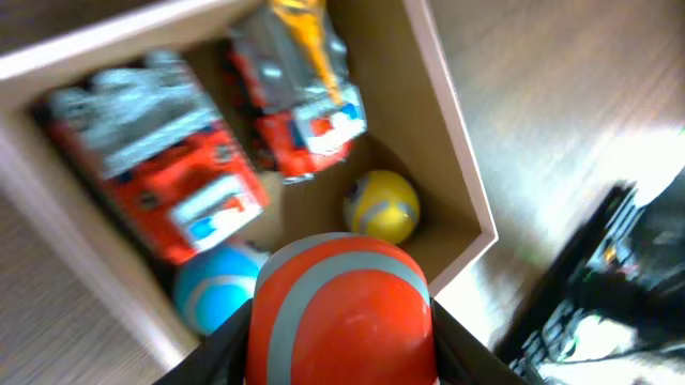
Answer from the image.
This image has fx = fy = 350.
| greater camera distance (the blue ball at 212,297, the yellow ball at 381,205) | the yellow ball |
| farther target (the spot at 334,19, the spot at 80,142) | the spot at 334,19 |
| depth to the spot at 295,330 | 7.0 centimeters |
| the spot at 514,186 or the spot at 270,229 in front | the spot at 270,229 |
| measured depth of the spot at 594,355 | 50.3 centimeters |
